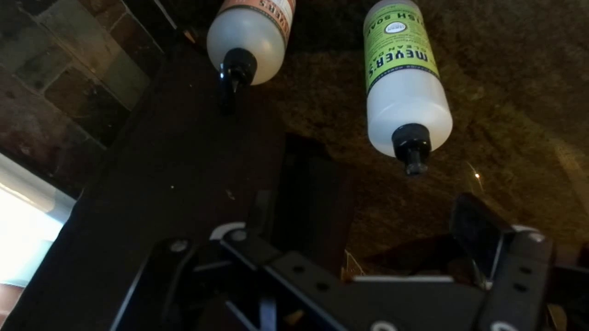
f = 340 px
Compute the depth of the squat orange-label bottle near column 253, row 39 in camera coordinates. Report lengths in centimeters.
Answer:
Around 27.1 cm
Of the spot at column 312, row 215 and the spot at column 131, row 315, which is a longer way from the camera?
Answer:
The spot at column 312, row 215
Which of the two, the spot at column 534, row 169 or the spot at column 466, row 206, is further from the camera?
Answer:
The spot at column 534, row 169
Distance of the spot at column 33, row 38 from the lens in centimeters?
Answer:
Around 24.8 cm
